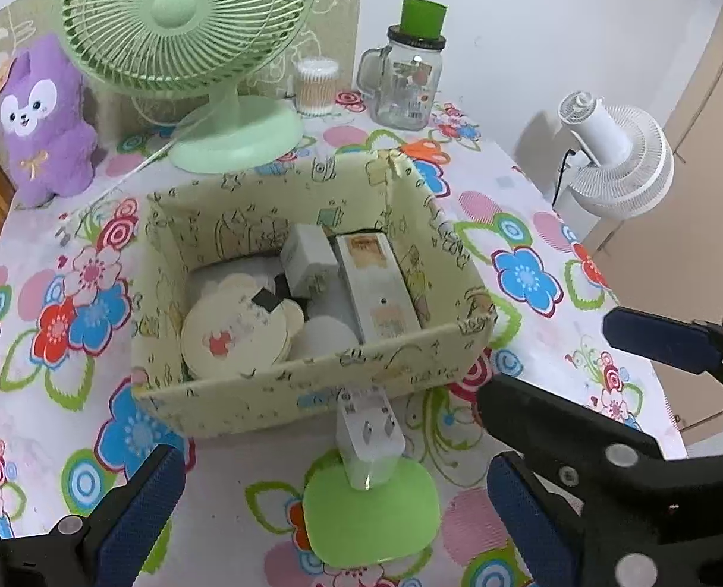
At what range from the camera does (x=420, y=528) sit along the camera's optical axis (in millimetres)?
202

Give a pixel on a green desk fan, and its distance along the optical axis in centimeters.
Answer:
(206,43), 22.2 centimeters

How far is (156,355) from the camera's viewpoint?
0.17 meters

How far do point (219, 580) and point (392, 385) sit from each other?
0.18 meters

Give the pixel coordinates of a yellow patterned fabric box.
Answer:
(307, 399)

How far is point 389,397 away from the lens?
24.1cm

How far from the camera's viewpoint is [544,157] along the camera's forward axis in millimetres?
846

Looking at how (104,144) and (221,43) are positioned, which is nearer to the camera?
(221,43)

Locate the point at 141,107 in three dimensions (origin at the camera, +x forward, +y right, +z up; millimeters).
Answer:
(404, -301, 280)

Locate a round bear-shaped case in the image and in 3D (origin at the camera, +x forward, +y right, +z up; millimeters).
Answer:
(235, 340), at (217, -78, -28)

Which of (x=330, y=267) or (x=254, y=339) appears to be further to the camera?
(x=330, y=267)

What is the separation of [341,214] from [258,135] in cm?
19.3

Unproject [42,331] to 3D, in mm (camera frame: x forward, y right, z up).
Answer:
(248, -302, -23)

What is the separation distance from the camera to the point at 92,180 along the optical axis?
0.36 m

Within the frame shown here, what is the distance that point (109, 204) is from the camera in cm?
34.2

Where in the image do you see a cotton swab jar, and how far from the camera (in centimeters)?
(316, 84), 42.6 centimeters

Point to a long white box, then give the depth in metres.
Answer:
(378,292), 0.274 metres

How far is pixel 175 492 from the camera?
8.8 centimetres

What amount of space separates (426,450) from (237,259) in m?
0.22

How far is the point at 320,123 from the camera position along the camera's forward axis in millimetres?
454

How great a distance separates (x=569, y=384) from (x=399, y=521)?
196 mm

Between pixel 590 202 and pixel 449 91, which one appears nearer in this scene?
pixel 449 91

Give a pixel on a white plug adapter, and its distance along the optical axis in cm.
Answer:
(369,438), 18.2 cm
